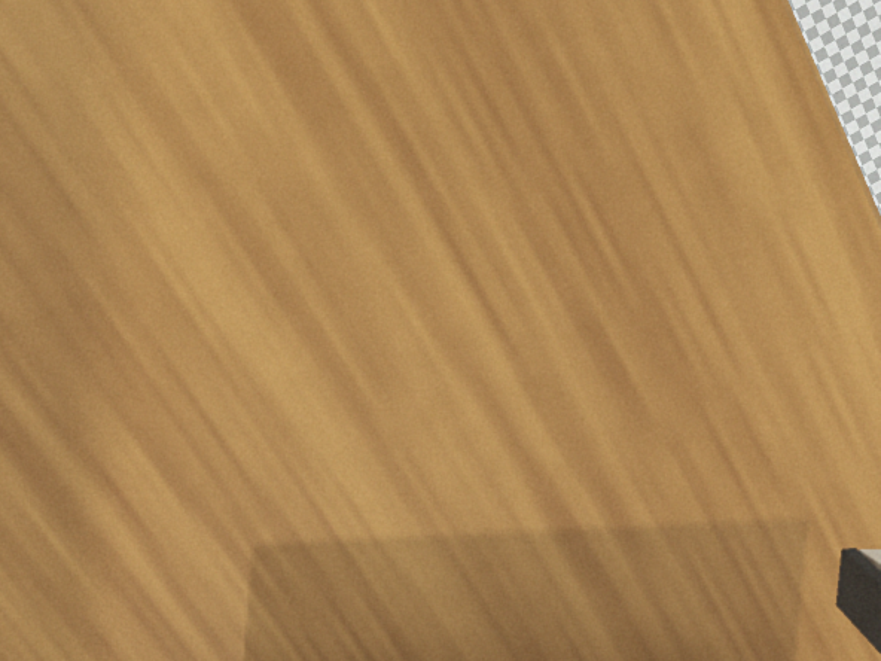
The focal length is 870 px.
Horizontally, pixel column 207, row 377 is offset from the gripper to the left.
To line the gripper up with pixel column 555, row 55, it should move 3 cm right and 6 cm up.
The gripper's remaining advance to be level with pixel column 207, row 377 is 6 cm.
